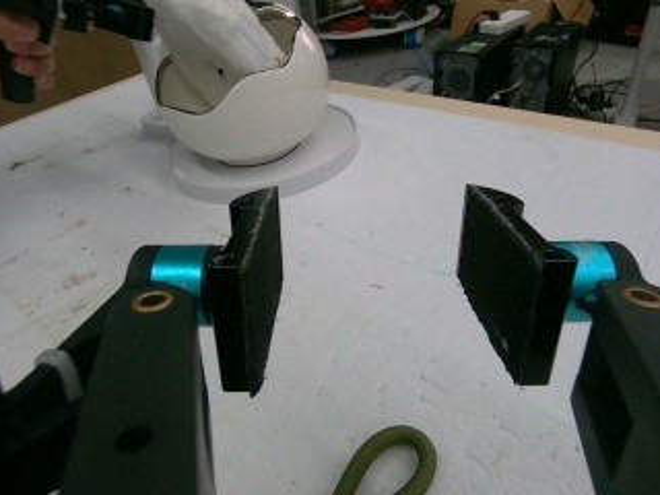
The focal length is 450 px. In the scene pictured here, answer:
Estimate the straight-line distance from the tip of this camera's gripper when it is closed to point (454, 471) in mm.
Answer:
106

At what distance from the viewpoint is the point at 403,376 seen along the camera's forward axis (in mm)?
206

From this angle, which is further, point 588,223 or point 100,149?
point 100,149

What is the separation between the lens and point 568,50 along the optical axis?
1.555 meters

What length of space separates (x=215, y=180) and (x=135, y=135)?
0.193 metres

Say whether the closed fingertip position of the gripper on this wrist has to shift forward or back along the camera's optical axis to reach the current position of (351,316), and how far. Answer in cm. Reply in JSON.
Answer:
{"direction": "forward", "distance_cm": 12.7}

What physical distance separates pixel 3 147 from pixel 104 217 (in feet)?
0.862

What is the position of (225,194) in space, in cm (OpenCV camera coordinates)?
(-7.9, -4.0, 34.2)

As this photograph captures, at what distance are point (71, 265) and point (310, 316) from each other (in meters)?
0.184

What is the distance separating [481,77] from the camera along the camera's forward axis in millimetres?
1512

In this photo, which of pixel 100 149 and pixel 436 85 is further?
pixel 436 85

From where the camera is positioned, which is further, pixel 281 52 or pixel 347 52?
pixel 347 52

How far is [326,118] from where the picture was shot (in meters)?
0.413

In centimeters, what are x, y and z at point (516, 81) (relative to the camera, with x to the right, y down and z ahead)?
(66.2, -58.9, 157.2)

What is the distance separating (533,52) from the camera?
1.497 meters

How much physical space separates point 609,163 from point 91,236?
384mm

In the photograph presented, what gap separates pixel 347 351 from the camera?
22.2 cm

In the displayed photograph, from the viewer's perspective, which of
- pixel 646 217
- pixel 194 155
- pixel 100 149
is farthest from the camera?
pixel 100 149

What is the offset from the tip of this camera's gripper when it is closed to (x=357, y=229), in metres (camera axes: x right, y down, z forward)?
(0.008, -0.018, 0.186)

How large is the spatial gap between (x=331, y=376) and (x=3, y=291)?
0.236 meters

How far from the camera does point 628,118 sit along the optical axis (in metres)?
1.547

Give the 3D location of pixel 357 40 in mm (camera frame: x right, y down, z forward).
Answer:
(198, -1461, 3144)

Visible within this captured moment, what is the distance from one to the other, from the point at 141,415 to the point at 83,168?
17.83 inches

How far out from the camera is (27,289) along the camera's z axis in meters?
0.296

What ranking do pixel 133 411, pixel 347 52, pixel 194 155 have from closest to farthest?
pixel 133 411 → pixel 194 155 → pixel 347 52

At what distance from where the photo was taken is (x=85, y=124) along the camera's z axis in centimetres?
53.4

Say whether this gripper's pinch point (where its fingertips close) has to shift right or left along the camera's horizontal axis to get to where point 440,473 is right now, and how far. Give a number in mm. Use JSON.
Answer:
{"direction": "right", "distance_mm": 32}
